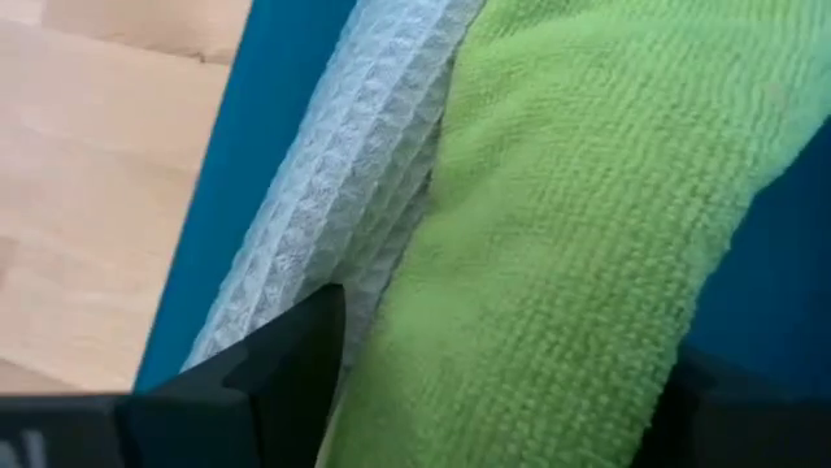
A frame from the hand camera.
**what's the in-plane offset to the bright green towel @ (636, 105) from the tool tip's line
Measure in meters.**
Right by 0.028 m, up by 0.051 m

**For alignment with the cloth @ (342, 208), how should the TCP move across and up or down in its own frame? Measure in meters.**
Left by 0.027 m, up by 0.027 m

